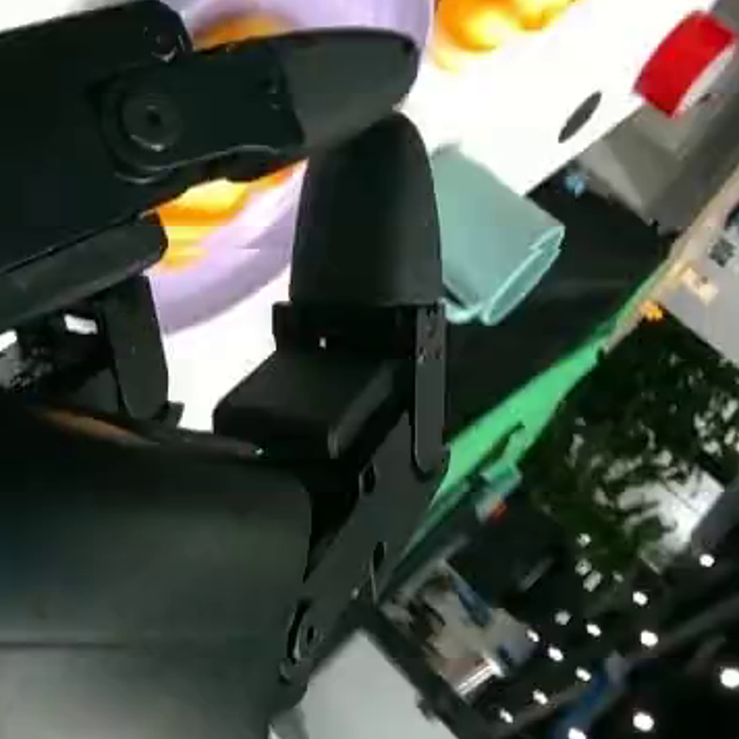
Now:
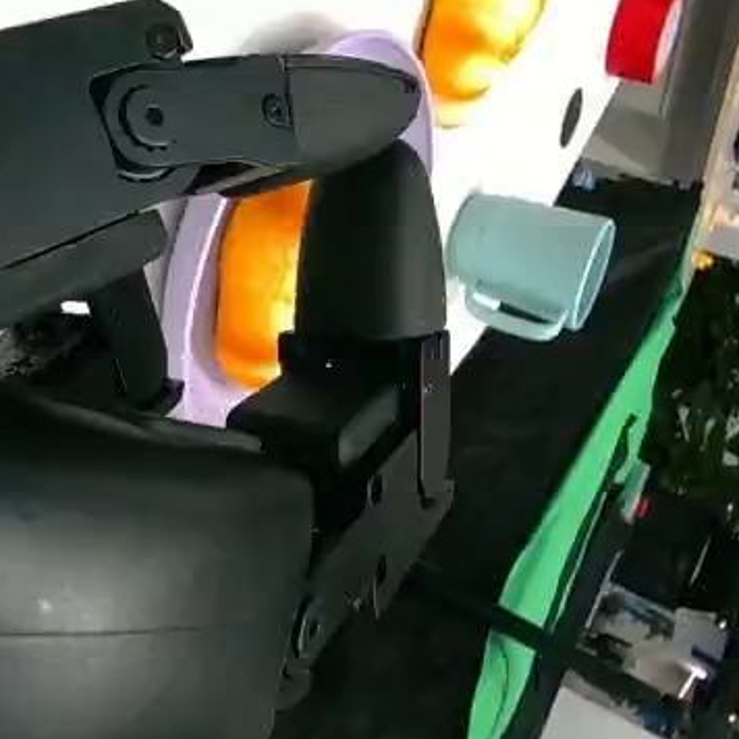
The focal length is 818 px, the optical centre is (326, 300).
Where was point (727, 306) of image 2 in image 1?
[659, 362]
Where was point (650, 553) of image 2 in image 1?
[491, 552]
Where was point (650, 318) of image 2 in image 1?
[575, 343]
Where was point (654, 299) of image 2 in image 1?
[587, 328]
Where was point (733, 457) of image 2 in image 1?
[604, 498]
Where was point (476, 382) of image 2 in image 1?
hidden
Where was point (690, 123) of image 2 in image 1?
[700, 179]
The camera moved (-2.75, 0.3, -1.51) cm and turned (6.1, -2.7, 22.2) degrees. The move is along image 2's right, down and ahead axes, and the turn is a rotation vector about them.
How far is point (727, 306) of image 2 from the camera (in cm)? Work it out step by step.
In image 1: (659, 362)
Lens distortion: small
Corrected for the turn = (659, 362) rotated by (-6.1, 2.7, -22.2) degrees = (721, 308)
Shift in x = 721 - 727 = -6 px, too small to triangulate
Depth ≈ 371.4 cm
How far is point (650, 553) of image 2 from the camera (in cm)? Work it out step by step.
In image 1: (491, 552)
Lens distortion: small
Corrected for the turn = (491, 552) rotated by (-6.1, 2.7, -22.2) degrees = (642, 559)
Shift in x = 642 - 650 = -8 px, too small to triangulate
Depth ≈ 319.4 cm
